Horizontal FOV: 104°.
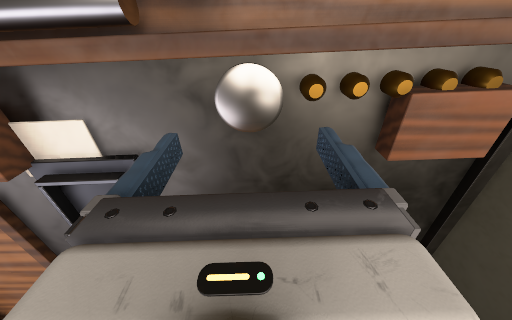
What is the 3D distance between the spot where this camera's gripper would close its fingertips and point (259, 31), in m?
0.122

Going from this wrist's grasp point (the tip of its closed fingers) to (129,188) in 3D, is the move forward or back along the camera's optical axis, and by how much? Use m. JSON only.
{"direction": "back", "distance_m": 0.061}

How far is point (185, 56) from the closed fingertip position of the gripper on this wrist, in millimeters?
129

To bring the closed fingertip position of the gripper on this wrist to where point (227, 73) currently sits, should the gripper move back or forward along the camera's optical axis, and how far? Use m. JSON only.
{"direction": "forward", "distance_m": 0.070}

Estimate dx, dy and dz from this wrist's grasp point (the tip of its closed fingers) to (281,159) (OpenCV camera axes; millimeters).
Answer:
(45, 15, 147)

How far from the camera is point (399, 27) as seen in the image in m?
0.202

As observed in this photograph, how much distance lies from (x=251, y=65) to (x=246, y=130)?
0.081 m

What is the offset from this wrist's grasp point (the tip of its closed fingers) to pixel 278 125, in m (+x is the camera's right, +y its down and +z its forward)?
(0.037, -0.032, 0.116)

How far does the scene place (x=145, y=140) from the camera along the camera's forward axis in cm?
28.9

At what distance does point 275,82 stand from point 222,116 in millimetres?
79

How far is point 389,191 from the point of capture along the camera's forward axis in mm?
92

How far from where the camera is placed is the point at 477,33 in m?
0.206

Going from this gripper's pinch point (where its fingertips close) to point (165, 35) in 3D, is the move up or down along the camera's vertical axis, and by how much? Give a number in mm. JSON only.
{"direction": "up", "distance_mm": 111}

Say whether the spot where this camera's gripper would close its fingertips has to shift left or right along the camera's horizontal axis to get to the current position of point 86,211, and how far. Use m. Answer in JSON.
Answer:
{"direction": "left", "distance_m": 0.067}

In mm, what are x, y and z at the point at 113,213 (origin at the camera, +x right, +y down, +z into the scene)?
(-51, 19, 71)

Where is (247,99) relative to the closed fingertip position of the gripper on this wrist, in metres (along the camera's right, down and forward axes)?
(-0.005, -0.059, 0.085)

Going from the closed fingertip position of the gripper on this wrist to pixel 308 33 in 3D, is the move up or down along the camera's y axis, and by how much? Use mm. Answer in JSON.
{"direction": "up", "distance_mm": 113}

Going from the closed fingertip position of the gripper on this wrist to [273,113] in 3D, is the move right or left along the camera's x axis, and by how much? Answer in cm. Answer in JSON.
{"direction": "right", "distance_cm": 2.8}

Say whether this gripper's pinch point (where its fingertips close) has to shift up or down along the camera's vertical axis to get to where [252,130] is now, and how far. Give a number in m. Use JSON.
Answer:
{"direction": "up", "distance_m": 0.024}

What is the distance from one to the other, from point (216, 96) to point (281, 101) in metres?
0.081
